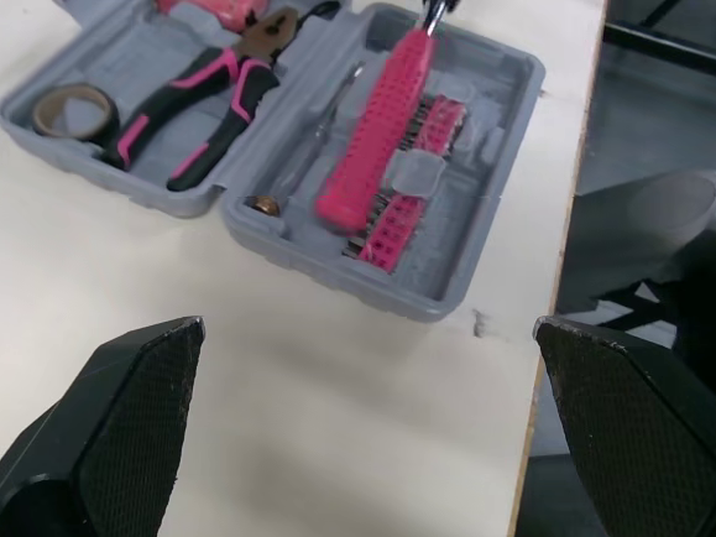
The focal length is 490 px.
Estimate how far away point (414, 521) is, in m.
0.18
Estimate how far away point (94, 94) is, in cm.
25.8
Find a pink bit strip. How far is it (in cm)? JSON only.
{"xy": [225, 61], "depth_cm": 27.0}
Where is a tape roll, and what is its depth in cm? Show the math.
Pixel: (50, 108)
Opposite edges: (35, 104), (117, 118)
Size in the image = √((117 − 35)² + (118 − 104)²) = 83 px
Real size ≈ 4.3 cm
Distance = focal length × real size / size in the image = 490 × 4.3 / 83 = 25.4 cm
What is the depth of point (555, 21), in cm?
35.2
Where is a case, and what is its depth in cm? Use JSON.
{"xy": [130, 48], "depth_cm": 27.9}
